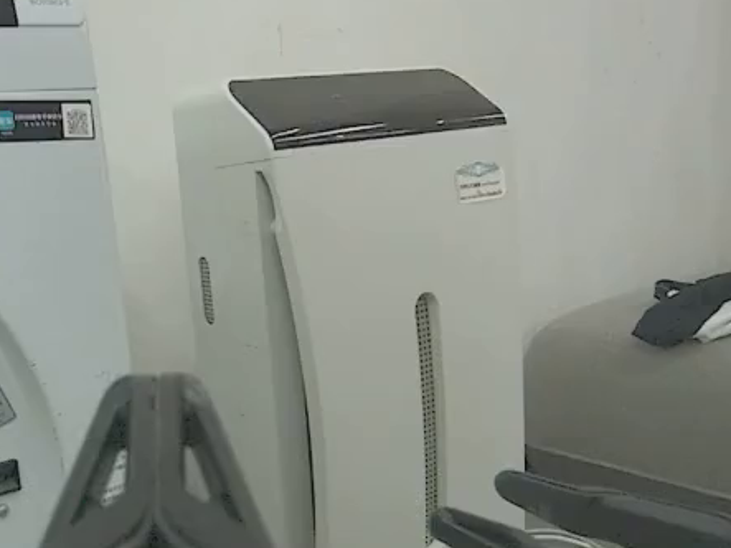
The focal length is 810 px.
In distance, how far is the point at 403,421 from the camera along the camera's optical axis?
94.0 centimetres

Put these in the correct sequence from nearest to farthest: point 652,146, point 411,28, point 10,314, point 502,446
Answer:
1. point 10,314
2. point 502,446
3. point 411,28
4. point 652,146

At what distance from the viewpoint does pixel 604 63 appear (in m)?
1.605

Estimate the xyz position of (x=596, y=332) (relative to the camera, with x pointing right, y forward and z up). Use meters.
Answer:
(0.380, 1.492, -0.104)

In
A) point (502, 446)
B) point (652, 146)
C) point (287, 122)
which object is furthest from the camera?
point (652, 146)

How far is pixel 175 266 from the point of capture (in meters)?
1.074

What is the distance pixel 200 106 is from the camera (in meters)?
0.891

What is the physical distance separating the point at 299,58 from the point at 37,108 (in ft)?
2.334

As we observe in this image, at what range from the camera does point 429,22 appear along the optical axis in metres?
1.306

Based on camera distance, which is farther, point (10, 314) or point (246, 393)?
point (246, 393)

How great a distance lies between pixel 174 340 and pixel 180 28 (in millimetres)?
407

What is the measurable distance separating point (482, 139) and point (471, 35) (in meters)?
0.432

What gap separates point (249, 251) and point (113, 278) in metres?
0.363

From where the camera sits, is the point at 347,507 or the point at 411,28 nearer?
the point at 347,507

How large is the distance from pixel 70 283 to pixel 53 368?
0.056 meters

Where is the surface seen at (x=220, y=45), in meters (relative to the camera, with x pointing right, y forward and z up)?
(-0.190, 1.064, 0.297)

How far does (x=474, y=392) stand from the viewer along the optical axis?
1.018 meters

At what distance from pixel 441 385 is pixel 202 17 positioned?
21.57 inches

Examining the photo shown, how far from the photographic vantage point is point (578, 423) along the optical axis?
1.452 metres

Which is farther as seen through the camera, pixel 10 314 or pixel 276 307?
pixel 276 307

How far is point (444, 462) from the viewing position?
3.275 feet

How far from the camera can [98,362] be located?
0.504 metres

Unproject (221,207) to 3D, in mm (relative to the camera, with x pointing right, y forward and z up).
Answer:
(-158, 889, 74)
